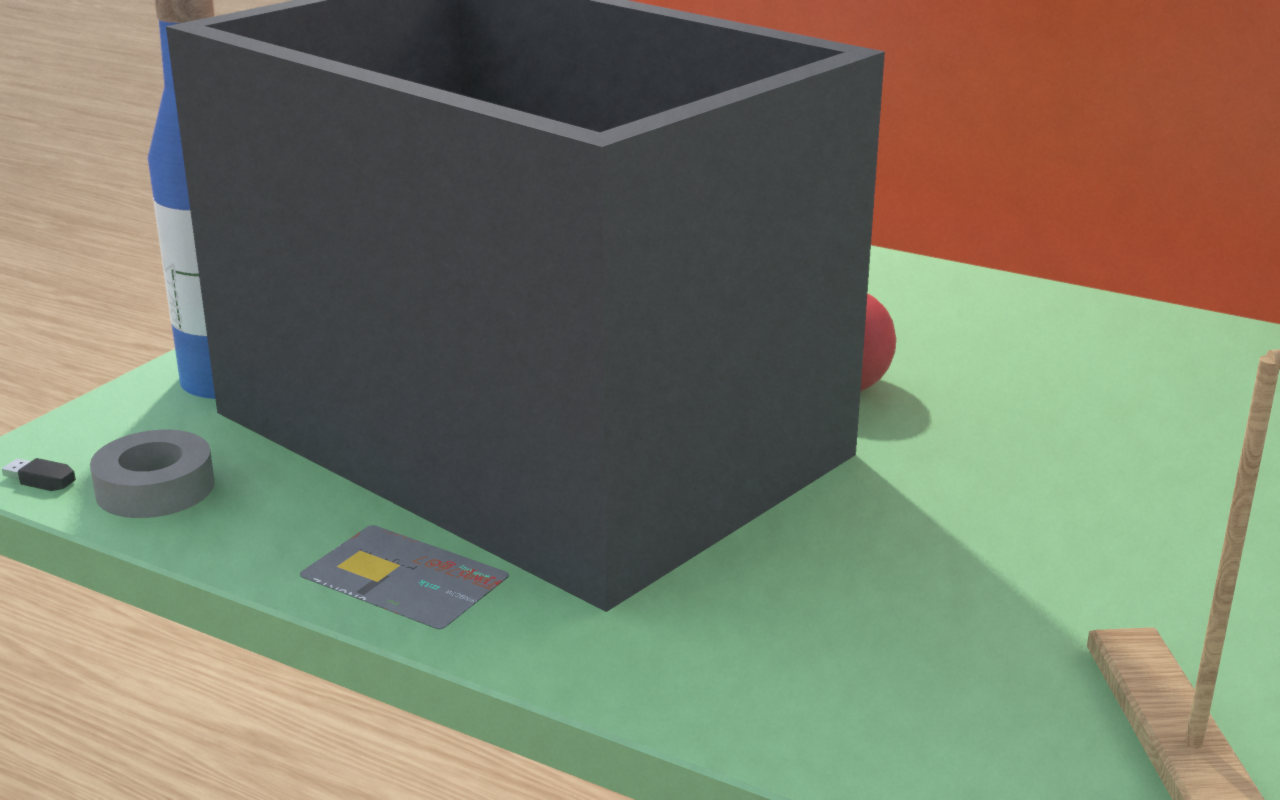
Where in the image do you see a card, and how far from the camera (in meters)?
[405, 576], 0.746 meters

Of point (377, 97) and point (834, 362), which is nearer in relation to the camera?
point (377, 97)

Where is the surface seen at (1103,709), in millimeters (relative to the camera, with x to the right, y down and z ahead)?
(193, 129, 658)

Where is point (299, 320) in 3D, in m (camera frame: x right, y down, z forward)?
(-0.174, -0.041, 0.809)

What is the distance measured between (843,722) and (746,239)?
0.718ft

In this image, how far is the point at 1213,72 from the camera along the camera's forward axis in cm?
111.7

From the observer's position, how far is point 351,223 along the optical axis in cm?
75.1

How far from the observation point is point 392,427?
786 millimetres

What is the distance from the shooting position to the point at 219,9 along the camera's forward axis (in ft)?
14.610

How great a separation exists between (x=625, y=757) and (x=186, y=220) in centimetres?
41.0

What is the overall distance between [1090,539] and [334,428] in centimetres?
38.7

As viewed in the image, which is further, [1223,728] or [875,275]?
[875,275]

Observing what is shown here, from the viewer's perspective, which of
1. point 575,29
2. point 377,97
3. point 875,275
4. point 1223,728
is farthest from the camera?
point 875,275

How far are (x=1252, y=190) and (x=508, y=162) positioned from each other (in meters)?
0.687

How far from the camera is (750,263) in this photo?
2.378ft

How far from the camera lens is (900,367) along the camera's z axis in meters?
0.954

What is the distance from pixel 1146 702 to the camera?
2.111 ft

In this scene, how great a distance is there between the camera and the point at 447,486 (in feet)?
2.532
